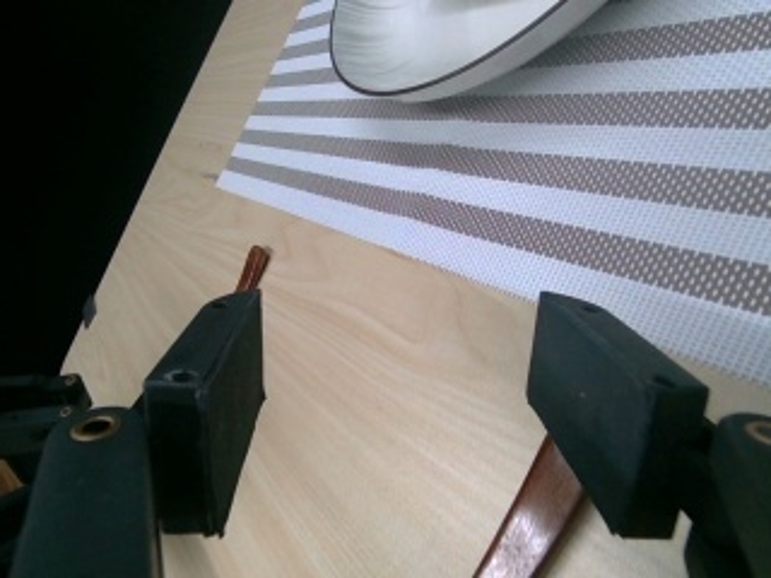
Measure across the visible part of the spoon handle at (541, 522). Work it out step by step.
Physical size ≈ 1.4 cm
Edge pixels: (512, 507), (563, 533)
Size in the image = sqrt((563 - 512)^2 + (533 - 507)^2) = 57 px
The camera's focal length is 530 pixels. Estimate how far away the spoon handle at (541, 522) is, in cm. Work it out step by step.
Distance = focal length * physical size / size in the image = 530 * 1.4 / 57 = 13.0 cm
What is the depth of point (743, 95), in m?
0.14
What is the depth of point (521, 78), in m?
0.20
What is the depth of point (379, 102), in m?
0.27
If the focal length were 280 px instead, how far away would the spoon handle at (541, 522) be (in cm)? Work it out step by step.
Distance = focal length * physical size / size in the image = 280 * 1.4 / 57 = 6.9 cm
